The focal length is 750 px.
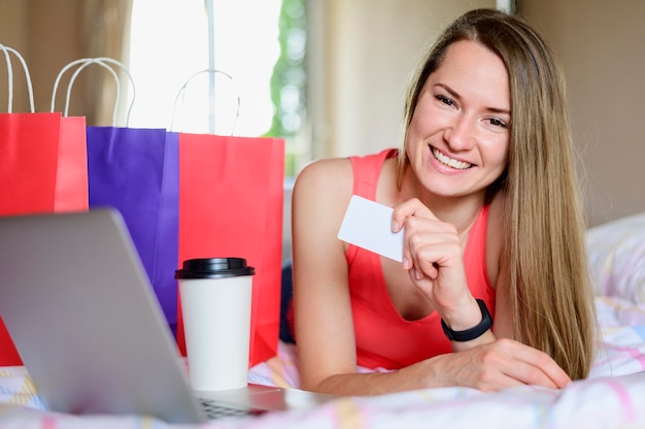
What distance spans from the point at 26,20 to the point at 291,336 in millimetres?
1492

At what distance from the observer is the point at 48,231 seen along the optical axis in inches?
22.6

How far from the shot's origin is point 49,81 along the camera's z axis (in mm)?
2568

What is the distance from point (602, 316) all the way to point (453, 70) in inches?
27.0

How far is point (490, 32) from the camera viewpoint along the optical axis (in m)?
1.21

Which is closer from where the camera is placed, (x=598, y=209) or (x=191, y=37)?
(x=598, y=209)

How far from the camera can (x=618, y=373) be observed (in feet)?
3.76

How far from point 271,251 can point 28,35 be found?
1.54 meters

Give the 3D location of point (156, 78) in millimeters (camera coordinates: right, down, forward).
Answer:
(-687, -559, 3102)

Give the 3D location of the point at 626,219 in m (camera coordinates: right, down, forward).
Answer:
(0.76, 0.01, 1.87)

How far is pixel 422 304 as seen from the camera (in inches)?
52.6

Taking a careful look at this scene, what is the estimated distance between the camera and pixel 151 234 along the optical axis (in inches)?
49.4

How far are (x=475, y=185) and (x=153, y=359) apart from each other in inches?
29.7

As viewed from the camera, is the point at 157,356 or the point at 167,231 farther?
the point at 167,231

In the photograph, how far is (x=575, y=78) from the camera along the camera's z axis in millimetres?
2201

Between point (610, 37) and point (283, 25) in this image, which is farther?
point (283, 25)

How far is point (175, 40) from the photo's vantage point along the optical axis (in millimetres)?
3227

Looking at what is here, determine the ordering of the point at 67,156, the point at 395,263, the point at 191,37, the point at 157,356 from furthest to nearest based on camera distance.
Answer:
the point at 191,37 → the point at 395,263 → the point at 67,156 → the point at 157,356

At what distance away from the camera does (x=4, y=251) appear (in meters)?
0.64

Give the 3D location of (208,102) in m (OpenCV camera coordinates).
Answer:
(-0.52, -0.51, 3.40)

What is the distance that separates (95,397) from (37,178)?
0.52 metres

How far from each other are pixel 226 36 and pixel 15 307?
9.96 feet

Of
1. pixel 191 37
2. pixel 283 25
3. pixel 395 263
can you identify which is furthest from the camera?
pixel 283 25
